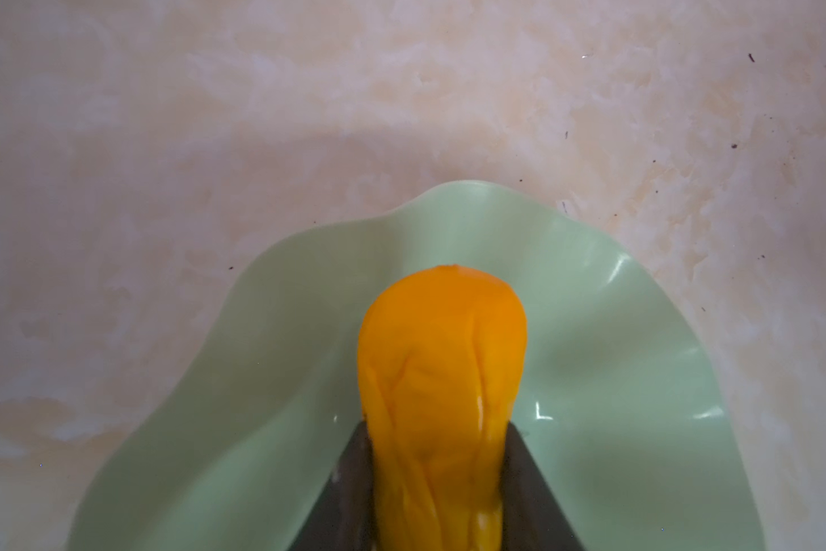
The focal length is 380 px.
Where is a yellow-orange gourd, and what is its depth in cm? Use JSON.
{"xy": [442, 341], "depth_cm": 8.0}
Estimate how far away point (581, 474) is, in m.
0.184
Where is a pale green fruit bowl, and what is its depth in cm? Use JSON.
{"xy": [204, 492], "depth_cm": 11.7}
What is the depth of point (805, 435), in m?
0.251
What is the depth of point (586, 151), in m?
0.255
